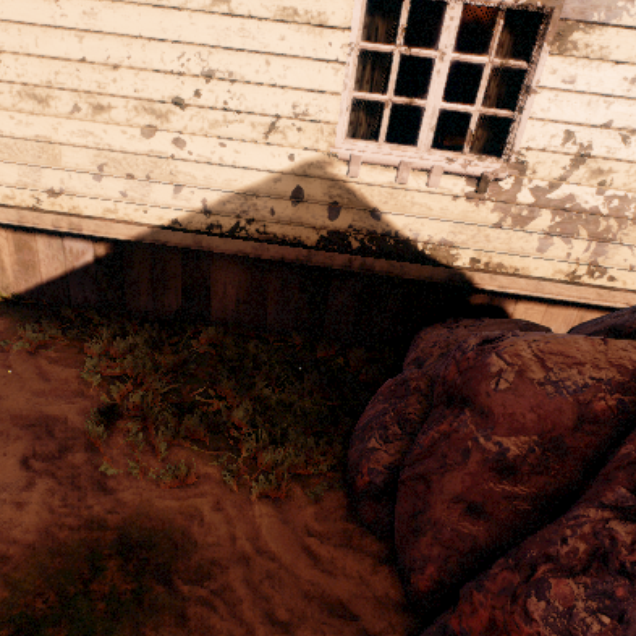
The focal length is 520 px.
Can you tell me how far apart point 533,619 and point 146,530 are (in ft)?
6.99

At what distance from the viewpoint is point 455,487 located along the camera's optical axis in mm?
2629

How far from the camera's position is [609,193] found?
4297mm

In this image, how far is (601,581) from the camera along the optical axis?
1975mm

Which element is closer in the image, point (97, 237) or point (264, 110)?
point (264, 110)

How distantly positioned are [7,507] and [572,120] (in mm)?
4722

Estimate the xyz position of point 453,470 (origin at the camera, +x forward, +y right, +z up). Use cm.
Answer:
(267, 69, -79)

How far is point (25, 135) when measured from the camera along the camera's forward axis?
14.1 feet

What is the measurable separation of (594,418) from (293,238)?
9.40 ft

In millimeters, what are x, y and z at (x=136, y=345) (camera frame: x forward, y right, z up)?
(4592, -1647, -254)

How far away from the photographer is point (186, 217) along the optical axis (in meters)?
4.57

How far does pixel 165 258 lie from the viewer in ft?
16.0

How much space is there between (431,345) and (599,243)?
1.77 m

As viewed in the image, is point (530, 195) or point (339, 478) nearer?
point (339, 478)

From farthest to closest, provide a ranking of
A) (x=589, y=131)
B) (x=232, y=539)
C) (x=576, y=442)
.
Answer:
1. (x=589, y=131)
2. (x=232, y=539)
3. (x=576, y=442)

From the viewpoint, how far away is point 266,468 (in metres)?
3.59

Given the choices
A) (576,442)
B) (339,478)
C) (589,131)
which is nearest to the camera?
(576,442)

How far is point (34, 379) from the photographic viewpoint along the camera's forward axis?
411cm

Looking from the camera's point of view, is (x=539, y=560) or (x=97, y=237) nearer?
(x=539, y=560)

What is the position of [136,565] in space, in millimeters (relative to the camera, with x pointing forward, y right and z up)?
(2825, -1029, -1400)

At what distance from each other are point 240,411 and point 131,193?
2146 mm

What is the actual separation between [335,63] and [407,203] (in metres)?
1.21

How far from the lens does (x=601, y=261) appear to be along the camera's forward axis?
179 inches
